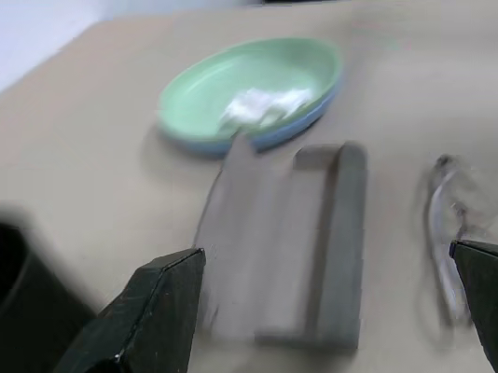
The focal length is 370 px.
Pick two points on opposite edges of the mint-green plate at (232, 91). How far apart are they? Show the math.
Physical size ≈ 18.6 cm
Edges: (159, 105), (339, 73)
Size in the image = √((339 − 159)² + (105 − 73)²) = 183 px
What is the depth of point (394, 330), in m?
0.205
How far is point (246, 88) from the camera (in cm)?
40.7
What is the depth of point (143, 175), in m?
0.341
